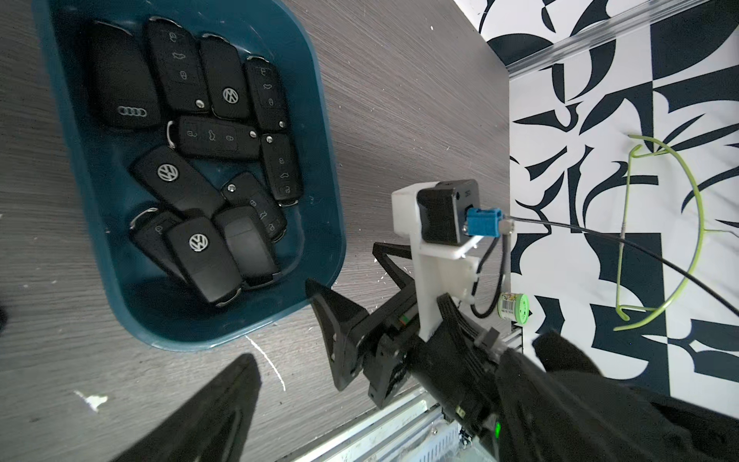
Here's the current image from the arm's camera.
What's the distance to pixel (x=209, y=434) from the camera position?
3 in
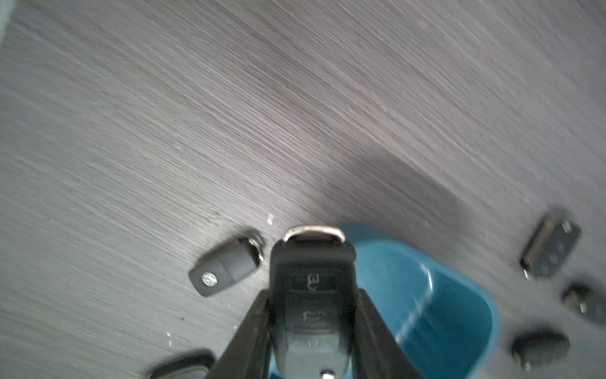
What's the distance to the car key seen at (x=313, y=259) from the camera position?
3 in
